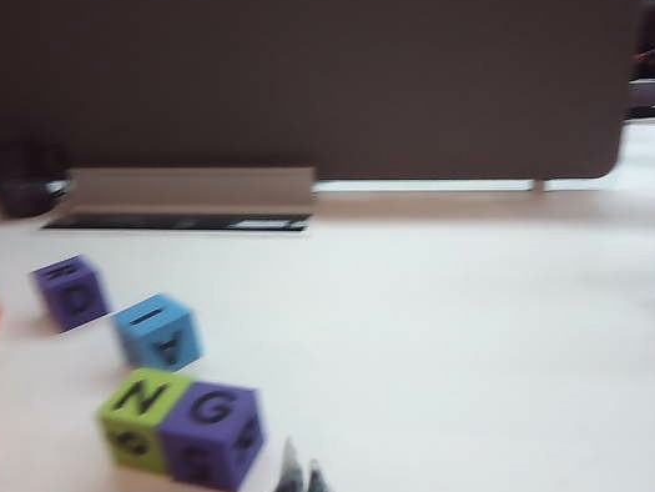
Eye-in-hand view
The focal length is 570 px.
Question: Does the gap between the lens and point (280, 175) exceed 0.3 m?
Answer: yes

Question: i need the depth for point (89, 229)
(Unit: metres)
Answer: 0.794

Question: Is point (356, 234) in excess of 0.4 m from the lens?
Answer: yes

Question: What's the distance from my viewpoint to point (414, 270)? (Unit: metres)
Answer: 0.629

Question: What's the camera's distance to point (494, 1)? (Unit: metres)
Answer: 0.677

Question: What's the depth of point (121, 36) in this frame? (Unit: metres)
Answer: 0.782

